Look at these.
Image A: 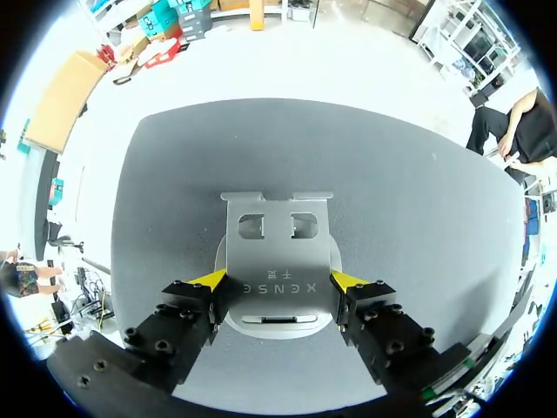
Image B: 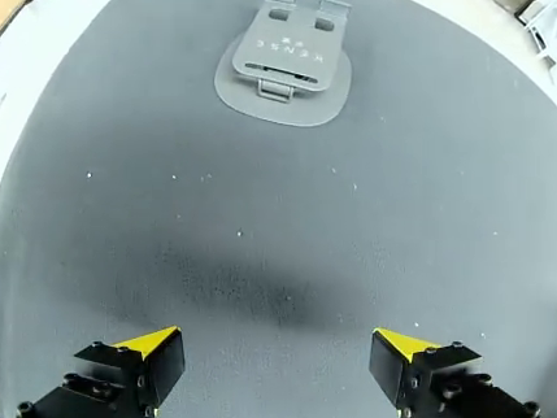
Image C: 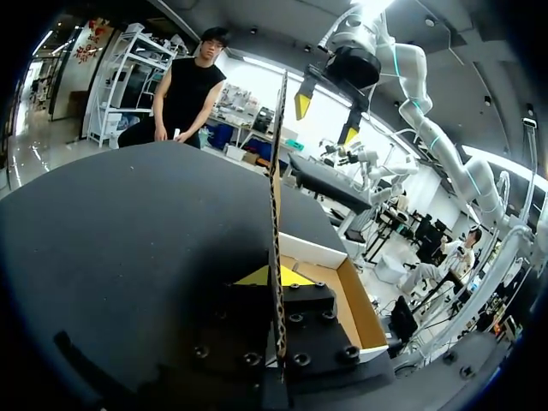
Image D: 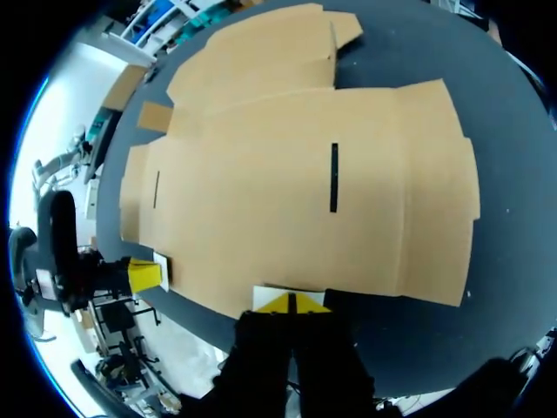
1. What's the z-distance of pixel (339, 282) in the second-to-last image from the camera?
283 mm
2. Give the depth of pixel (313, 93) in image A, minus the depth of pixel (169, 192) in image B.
49 mm
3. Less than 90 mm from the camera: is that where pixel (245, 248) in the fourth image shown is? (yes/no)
no
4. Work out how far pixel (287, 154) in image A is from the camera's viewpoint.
176 mm
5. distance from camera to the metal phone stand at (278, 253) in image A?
99 mm
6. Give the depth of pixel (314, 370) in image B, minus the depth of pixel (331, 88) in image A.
-65 mm
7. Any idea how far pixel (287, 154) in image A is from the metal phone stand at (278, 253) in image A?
109 mm
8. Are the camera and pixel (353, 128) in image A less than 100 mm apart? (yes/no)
no
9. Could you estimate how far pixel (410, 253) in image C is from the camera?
3645 mm
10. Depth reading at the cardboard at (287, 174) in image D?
114 mm
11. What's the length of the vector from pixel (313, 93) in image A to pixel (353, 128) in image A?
65 mm
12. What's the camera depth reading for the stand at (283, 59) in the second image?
141 mm
